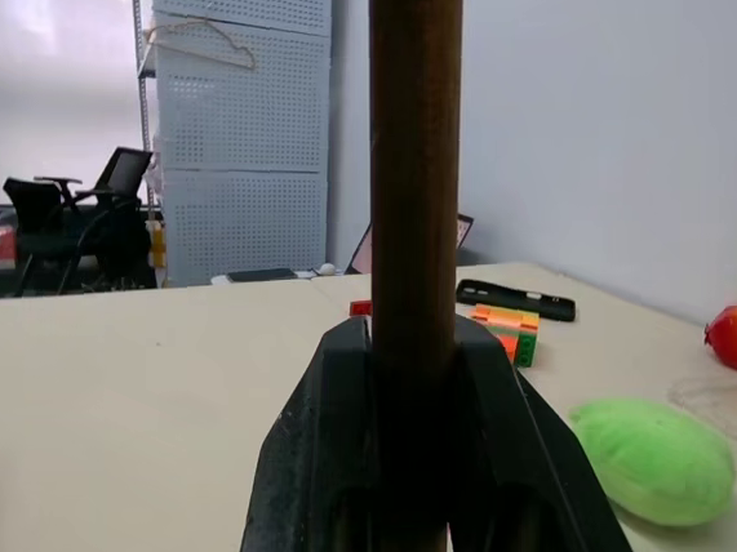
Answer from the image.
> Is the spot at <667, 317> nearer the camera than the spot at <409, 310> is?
no
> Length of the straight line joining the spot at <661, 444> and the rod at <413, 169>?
about 28.7cm
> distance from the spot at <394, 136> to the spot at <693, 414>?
about 45.6cm
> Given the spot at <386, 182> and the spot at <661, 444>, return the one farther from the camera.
the spot at <661, 444>
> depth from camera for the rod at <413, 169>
about 6.7cm
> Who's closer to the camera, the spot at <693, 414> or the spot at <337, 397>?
the spot at <337, 397>
